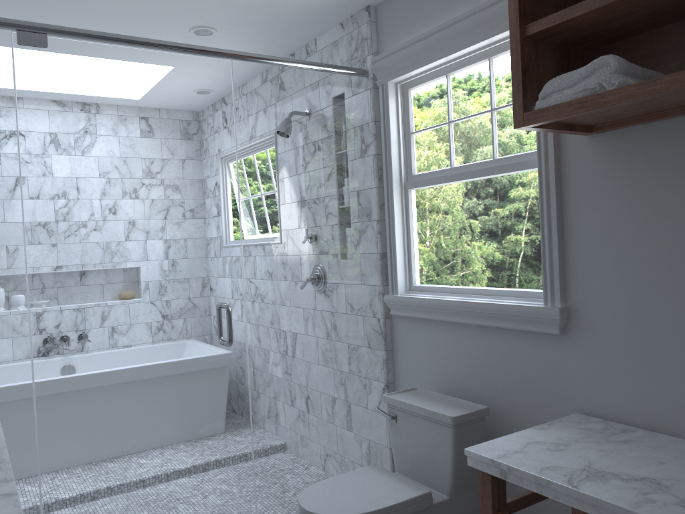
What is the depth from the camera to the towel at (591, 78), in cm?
170.1
